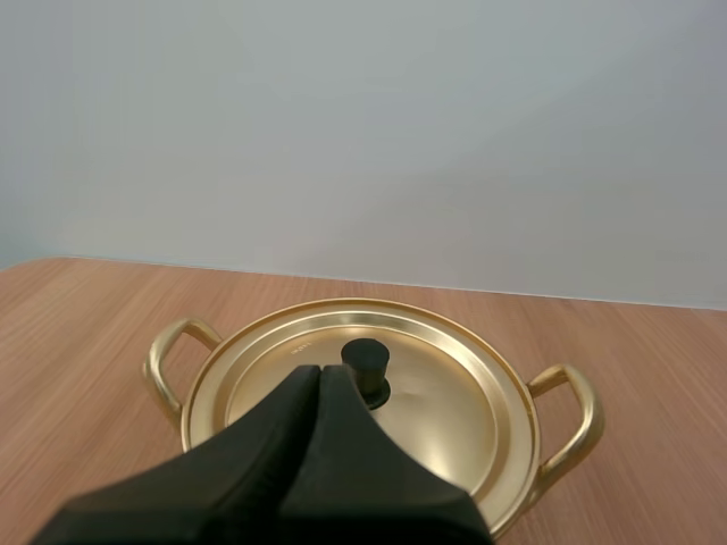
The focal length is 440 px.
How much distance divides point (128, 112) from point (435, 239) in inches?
11.42

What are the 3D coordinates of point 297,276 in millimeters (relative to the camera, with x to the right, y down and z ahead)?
(-75, 5, 446)

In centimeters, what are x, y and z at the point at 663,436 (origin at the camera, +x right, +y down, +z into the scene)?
(20.1, 11.4, 30.1)

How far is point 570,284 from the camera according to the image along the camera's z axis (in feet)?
1.45

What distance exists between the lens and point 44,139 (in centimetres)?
38.5

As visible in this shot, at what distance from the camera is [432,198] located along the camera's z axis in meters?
0.40

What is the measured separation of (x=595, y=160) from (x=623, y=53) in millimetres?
83

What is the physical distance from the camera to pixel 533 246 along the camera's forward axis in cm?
42.1

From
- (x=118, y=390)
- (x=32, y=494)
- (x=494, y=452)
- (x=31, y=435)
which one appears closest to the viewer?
(x=494, y=452)

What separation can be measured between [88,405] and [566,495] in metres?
0.30

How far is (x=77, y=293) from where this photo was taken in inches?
15.52

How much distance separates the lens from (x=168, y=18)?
33.4 cm

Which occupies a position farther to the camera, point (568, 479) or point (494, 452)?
point (568, 479)

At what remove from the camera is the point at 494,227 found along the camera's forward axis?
1.356 ft

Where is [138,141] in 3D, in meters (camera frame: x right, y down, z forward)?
(-0.204, -0.114, 0.383)

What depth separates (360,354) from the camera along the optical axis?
0.699ft

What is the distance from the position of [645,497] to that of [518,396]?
11.7 centimetres

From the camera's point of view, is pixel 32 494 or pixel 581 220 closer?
pixel 32 494

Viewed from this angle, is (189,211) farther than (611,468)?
Yes

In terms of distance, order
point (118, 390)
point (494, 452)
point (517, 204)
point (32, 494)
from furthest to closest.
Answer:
point (517, 204) → point (118, 390) → point (32, 494) → point (494, 452)

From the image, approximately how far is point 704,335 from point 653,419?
15.1 cm

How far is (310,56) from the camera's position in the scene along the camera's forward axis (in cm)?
34.5

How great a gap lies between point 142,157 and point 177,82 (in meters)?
0.08
